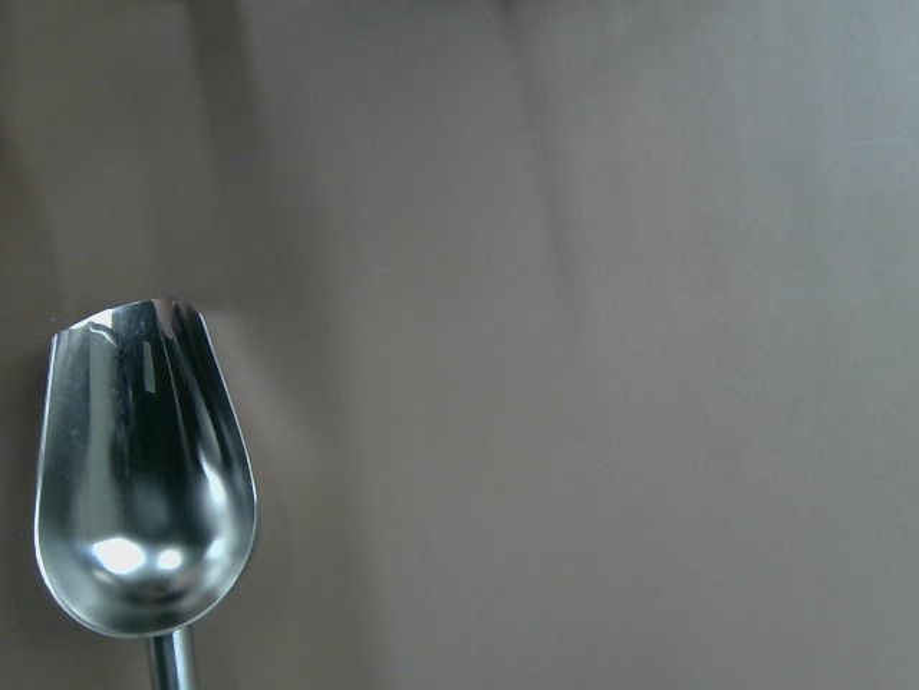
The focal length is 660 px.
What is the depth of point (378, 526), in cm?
32.8
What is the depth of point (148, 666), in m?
0.326
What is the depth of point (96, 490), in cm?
29.6
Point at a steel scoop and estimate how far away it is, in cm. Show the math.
Location: (145, 503)
Edge pixels: (136, 635), (161, 300)
Size in pixels = √((161 - 136)² + (635 - 300)²) = 336 px
True size ≈ 14.9 cm
Distance = focal length · true size / size in pixels = 660 · 14.9 / 336 = 29.3 cm
